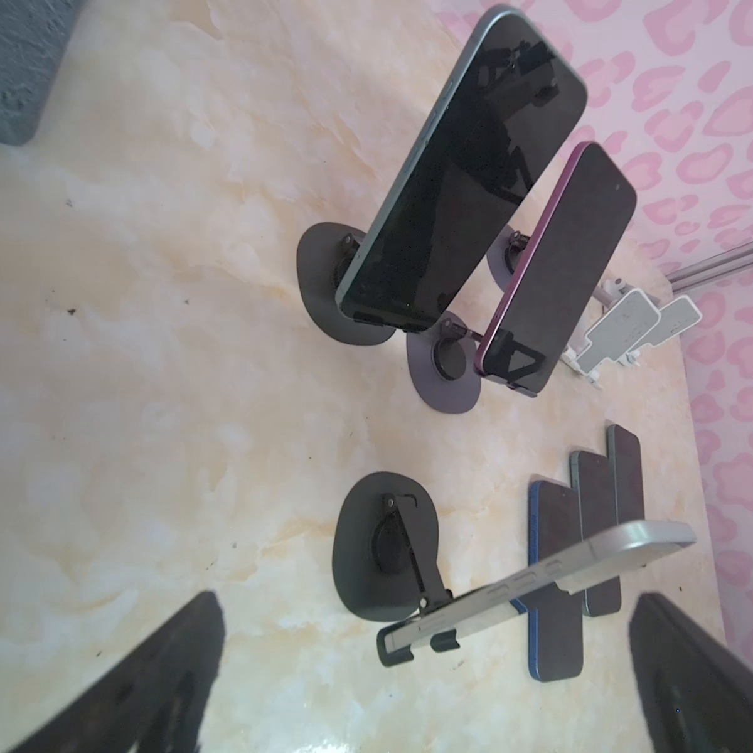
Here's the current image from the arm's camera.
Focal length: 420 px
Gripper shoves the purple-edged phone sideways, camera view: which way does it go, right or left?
right
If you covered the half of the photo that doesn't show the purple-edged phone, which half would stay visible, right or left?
right
